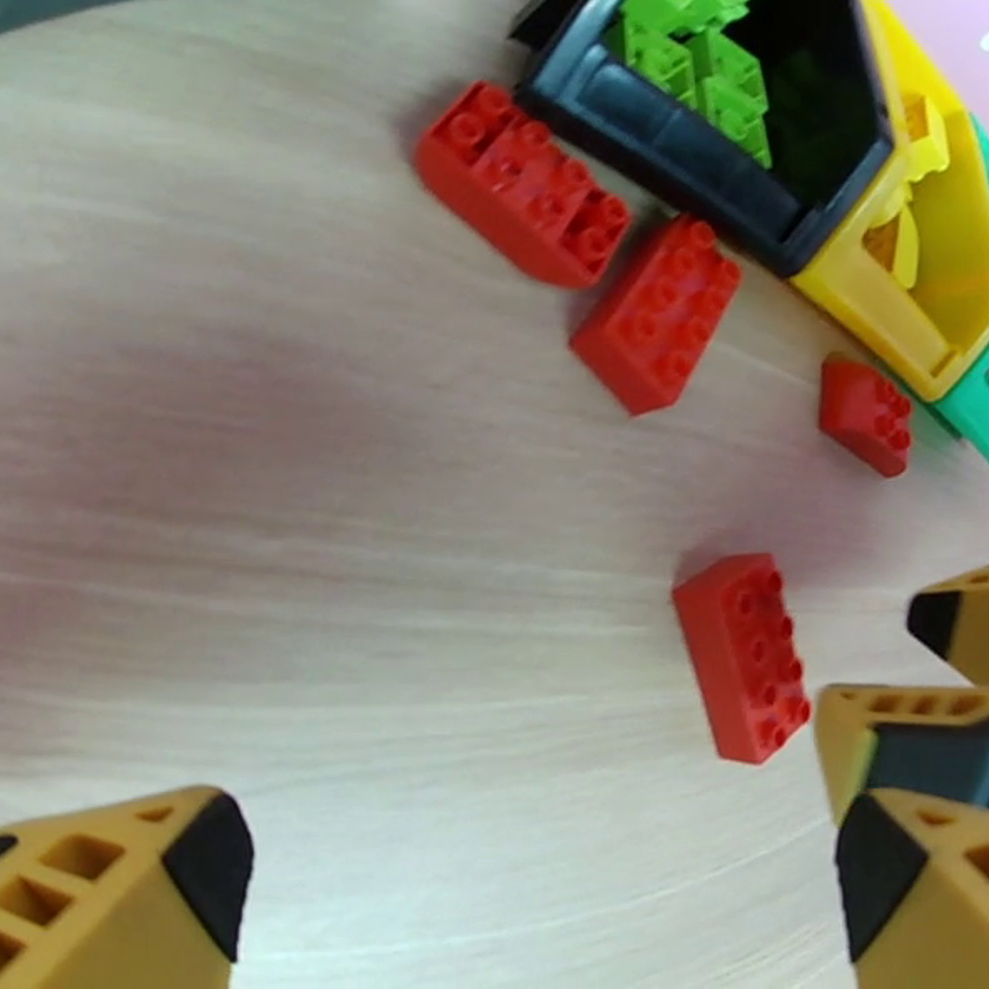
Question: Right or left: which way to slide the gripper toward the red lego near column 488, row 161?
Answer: left

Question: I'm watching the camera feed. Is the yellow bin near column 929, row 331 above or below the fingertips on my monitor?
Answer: above

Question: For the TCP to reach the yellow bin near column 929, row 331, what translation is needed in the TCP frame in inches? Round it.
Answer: right: 7, up: 1, forward: 8

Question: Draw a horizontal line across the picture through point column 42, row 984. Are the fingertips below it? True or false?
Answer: false

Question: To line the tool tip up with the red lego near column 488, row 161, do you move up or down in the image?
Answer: up

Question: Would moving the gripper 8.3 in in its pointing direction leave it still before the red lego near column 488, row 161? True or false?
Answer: false

